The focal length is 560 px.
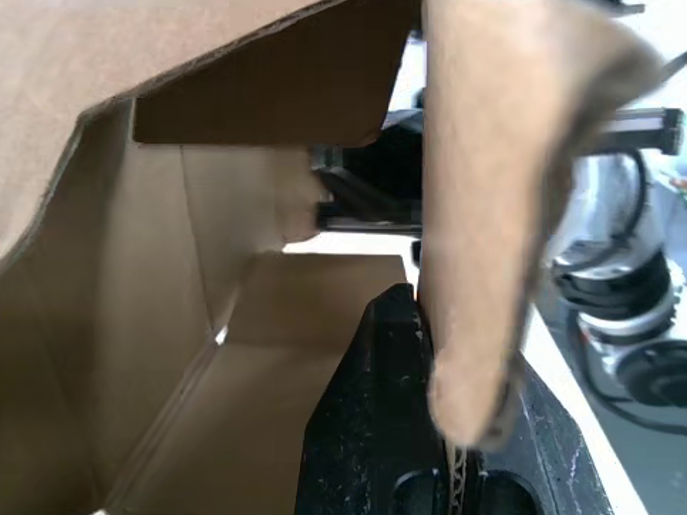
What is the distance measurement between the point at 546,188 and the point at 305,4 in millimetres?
33

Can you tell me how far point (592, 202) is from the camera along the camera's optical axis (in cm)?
27.3

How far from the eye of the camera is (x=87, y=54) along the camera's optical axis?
58mm

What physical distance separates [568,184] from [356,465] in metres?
0.038

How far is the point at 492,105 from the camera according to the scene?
0.062 meters

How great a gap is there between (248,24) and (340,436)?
0.153ft

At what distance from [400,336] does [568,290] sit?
27.7 cm

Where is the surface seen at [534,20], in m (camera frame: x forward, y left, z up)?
(0.059, -0.020, 0.025)

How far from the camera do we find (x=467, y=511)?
61mm

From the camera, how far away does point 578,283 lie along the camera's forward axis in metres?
0.314

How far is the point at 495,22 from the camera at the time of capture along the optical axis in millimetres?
63

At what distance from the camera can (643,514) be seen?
1.065 feet

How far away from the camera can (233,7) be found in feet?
0.196

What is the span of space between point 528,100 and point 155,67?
0.039m

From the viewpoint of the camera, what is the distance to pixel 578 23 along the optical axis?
0.056m

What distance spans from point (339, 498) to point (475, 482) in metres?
0.015

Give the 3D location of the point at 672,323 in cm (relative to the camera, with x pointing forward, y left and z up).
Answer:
(32.9, -19.9, -4.0)

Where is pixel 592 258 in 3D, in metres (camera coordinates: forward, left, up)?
(0.296, -0.135, 0.000)
